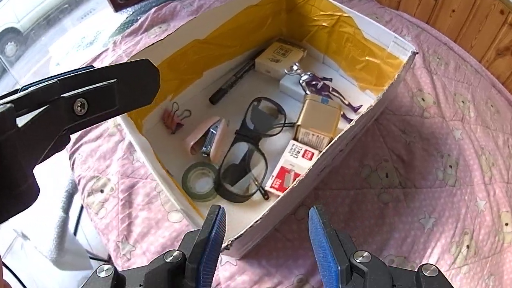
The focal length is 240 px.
(1) Does the tape roll near 198,177 surpass 60mm in width? (Y/N)
Solution: N.
(2) How far is it from the purple figurine near 313,83 over to the box near 347,47? I need it in millimeters.
Solution: 85
